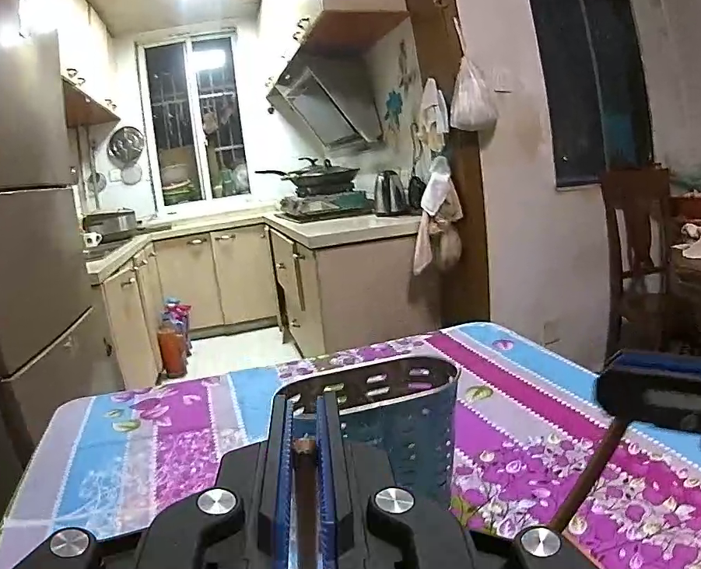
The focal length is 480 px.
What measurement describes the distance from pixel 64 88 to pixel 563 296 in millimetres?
2446

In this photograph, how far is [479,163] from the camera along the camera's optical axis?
62.81 inches

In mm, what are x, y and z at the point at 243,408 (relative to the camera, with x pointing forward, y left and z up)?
(627, 144, -170)

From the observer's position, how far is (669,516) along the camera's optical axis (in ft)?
1.070

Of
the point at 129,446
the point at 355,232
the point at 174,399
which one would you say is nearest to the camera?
the point at 129,446

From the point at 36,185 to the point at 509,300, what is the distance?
62.16 inches

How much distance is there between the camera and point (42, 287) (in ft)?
2.939

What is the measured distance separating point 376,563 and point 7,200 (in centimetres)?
99.5

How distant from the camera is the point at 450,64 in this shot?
153.1cm

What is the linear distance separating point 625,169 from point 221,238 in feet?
7.989

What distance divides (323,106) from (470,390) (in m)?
2.249

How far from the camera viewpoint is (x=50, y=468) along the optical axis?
1.580ft

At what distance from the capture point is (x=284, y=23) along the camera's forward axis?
2.256 metres

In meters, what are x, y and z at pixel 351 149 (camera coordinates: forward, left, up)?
(2.684, -0.013, 0.772)

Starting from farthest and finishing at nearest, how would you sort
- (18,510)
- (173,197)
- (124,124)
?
(173,197), (124,124), (18,510)

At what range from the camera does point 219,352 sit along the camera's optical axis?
292.8 centimetres

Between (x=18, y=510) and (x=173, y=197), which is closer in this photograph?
(x=18, y=510)

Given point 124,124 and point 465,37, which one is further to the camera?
point 124,124

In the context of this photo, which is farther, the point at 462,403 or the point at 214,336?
the point at 214,336

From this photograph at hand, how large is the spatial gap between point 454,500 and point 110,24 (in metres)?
3.511

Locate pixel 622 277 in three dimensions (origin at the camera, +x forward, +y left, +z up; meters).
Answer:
(1.840, -1.183, 0.026)

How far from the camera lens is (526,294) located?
69.46 inches

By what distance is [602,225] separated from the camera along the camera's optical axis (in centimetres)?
185.3
